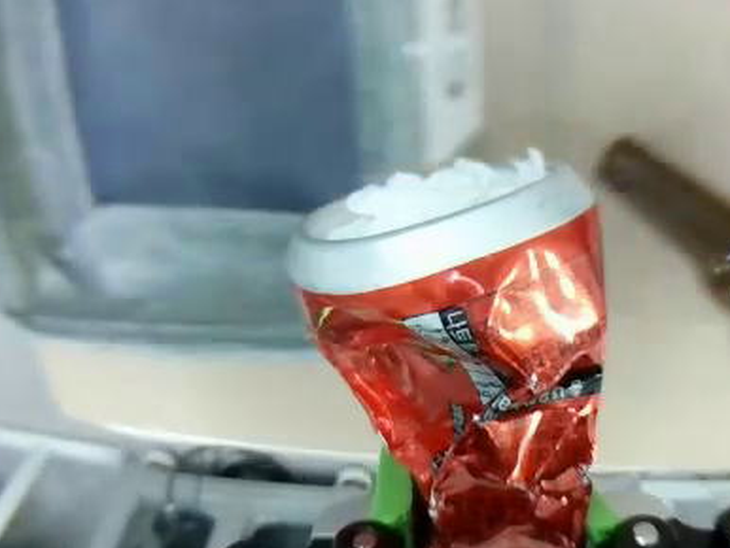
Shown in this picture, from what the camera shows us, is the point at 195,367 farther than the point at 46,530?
No

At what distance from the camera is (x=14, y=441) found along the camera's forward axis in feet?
5.624

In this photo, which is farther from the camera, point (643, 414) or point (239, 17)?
point (643, 414)

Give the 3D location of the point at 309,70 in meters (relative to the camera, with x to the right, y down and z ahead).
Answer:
(-0.027, -0.094, 0.311)

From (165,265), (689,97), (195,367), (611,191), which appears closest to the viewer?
(689,97)

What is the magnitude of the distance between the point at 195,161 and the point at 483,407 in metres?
0.273

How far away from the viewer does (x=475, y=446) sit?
10.6cm

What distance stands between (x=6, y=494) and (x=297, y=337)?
64.19 inches

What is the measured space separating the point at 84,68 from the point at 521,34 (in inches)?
8.71

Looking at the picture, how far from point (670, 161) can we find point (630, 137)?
24mm

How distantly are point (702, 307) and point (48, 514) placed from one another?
1.900m

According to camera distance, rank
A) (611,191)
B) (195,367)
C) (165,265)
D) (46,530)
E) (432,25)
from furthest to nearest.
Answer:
(46,530) > (195,367) > (165,265) > (611,191) > (432,25)

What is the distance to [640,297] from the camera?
1.135ft

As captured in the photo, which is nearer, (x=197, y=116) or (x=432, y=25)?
(x=432, y=25)

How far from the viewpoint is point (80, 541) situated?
5.690ft

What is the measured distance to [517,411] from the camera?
10.3 cm

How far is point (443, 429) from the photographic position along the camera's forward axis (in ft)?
0.348

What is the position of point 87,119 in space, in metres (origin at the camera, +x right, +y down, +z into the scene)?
(-0.150, -0.081, 0.343)

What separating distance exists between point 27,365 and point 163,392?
4.497 ft

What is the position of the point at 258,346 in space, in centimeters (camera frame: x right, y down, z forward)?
(-4.9, 3.3, 30.8)

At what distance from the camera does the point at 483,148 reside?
32.2 cm

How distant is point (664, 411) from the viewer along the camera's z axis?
378 mm

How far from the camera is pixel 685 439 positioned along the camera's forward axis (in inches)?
15.20
